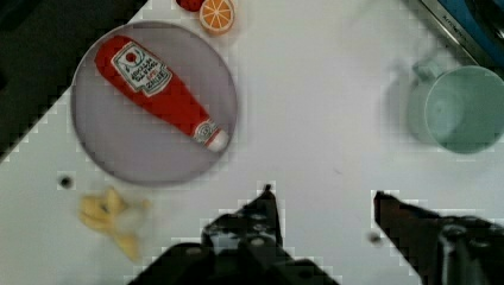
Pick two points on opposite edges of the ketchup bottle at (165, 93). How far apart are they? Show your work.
Physical span: about 6.2 cm
Endpoints: (150, 111), (179, 77)
Span in pixels = sqrt((179 - 150)^2 + (111 - 77)^2) = 45 px
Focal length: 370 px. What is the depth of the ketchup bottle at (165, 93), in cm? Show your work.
Distance = focal length * physical span / span in pixels = 370 * 6.2 / 45 = 51.0 cm
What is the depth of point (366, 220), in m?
0.569
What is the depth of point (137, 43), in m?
0.517
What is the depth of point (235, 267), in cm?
10.4
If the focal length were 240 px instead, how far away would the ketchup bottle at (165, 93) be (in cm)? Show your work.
Distance = focal length * physical span / span in pixels = 240 * 6.2 / 45 = 33.1 cm
